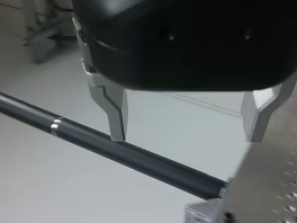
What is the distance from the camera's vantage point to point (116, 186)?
1.319 m

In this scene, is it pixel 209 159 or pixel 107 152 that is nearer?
pixel 107 152

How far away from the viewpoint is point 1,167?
1.404 metres

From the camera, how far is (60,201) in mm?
1263

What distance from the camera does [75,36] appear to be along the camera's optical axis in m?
2.121

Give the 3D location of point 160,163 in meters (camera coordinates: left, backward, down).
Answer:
(-0.015, -0.427, 0.066)

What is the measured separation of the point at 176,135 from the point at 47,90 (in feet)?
2.409

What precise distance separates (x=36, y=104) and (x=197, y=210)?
147.8 centimetres

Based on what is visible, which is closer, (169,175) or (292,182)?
(292,182)

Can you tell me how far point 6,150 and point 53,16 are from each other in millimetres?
916

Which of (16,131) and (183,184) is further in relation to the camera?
(16,131)

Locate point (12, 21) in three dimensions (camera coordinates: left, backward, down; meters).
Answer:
(0.924, -2.393, -0.610)

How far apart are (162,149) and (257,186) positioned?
1.089 metres

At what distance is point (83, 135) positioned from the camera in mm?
471

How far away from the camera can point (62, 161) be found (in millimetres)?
1431

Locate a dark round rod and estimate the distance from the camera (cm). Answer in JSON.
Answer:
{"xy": [89, 137], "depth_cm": 46.8}

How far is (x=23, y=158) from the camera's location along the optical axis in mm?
1448

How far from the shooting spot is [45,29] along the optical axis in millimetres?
1967
